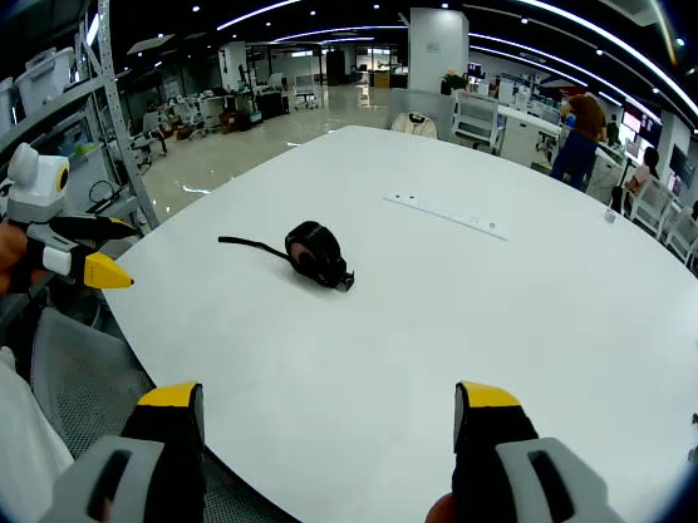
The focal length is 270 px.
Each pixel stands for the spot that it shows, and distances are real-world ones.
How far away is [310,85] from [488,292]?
607.8cm

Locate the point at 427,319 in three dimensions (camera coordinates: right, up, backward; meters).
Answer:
(0.109, -0.080, -0.352)

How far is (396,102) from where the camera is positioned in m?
1.512

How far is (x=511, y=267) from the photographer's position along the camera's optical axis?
1.395 feet

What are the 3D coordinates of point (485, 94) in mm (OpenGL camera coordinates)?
(2840, 3385, -4119)

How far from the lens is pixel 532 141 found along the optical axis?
2210 millimetres

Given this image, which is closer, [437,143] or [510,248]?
[510,248]

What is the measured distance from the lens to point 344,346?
0.323 meters

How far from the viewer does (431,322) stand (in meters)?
0.347

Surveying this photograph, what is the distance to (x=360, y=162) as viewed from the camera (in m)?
0.766

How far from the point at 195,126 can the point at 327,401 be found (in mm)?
5553

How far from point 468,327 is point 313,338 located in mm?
215

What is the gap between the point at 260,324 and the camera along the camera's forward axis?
34.6cm

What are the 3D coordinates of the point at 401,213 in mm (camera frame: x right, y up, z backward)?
(110, 100, -547)

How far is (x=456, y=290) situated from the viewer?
0.388 metres

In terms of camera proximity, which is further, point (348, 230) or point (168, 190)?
point (168, 190)

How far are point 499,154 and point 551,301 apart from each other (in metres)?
2.851

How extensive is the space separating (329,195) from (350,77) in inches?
245.31

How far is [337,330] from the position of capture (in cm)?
34.1

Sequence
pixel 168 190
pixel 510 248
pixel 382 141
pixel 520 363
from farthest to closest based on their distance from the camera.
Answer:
pixel 168 190
pixel 382 141
pixel 510 248
pixel 520 363

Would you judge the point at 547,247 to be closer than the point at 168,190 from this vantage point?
Yes

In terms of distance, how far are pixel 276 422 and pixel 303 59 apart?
6.874m

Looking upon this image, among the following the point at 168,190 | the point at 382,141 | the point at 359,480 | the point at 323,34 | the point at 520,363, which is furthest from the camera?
the point at 323,34
